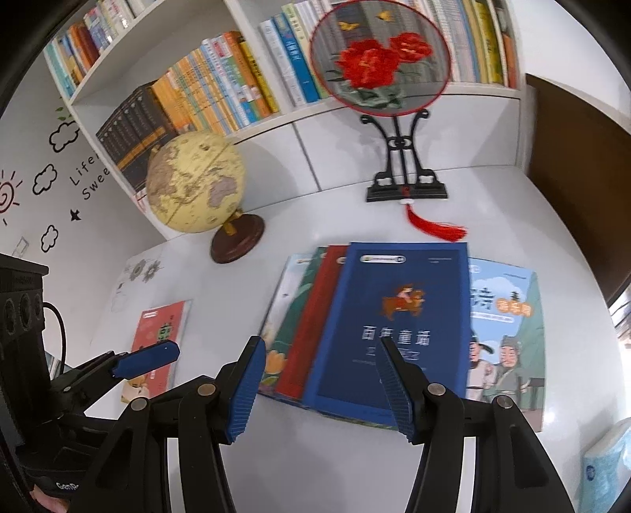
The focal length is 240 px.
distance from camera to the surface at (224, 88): 353 mm
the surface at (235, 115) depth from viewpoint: 406 mm
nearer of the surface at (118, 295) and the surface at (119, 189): the surface at (118, 295)
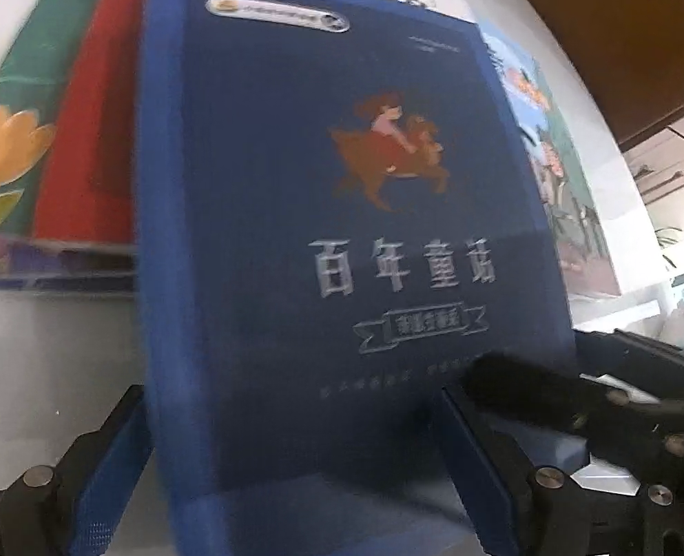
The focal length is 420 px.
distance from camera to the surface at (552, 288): 162 mm
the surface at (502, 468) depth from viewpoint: 77 mm
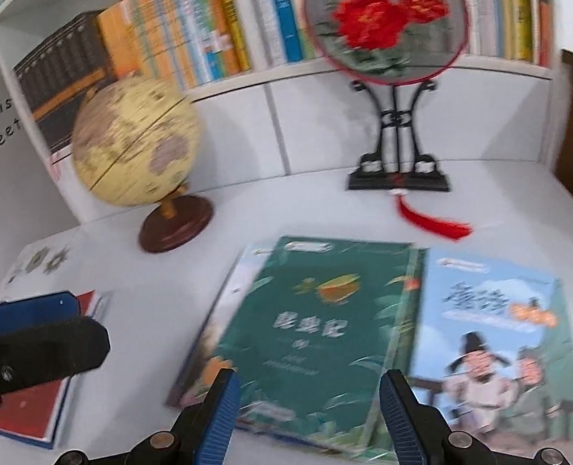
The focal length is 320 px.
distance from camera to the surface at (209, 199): 558 mm
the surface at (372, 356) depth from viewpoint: 245 mm
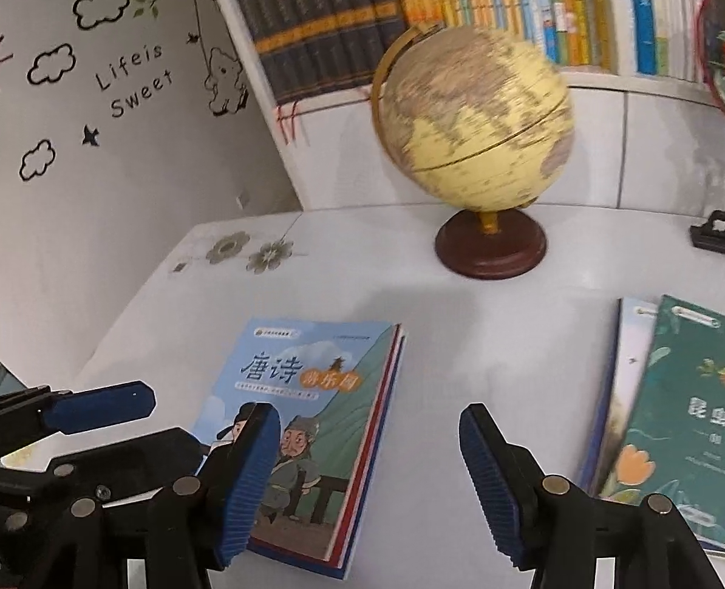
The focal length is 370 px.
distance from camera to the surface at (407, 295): 416 mm
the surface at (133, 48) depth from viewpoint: 1195 mm
